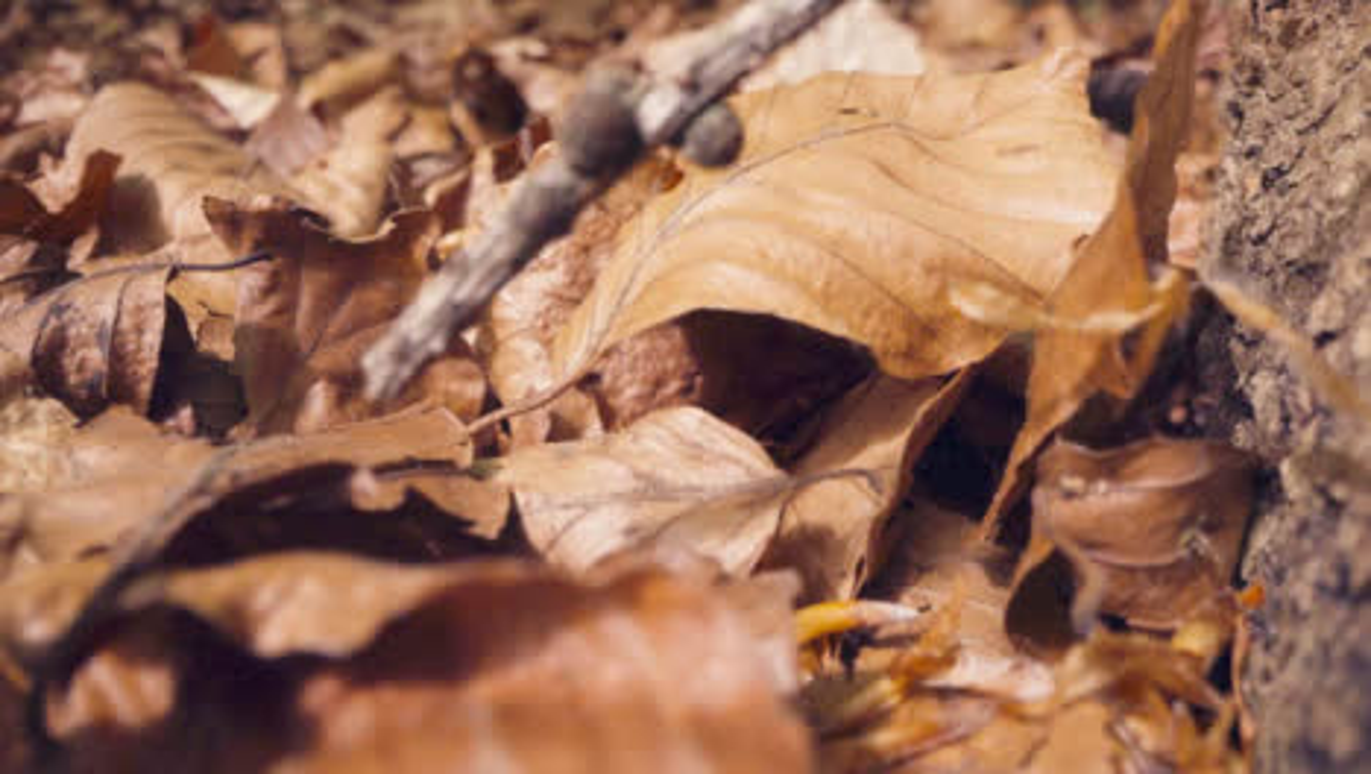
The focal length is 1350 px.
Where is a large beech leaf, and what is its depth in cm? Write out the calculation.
Position in the image: (871, 212)
Edges: (560, 335), (1100, 148)
Apparent size = sqrt((1100 - 560)^2 + (335 - 148)^2) = 571 px
Physical size ≈ 7.5 cm
Distance = focal length * physical size / apparent size = 1350 * 7.5 / 571 = 17.7 cm
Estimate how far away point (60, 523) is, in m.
0.140
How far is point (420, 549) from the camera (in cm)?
15.0
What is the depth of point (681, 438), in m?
0.170
